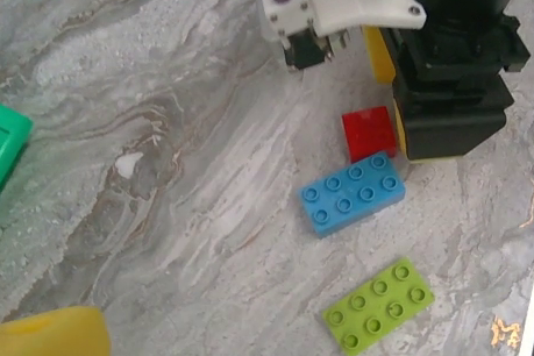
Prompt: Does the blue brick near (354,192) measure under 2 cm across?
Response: nope

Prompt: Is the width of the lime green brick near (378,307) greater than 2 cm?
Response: yep

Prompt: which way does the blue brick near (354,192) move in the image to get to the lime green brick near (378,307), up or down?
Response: down

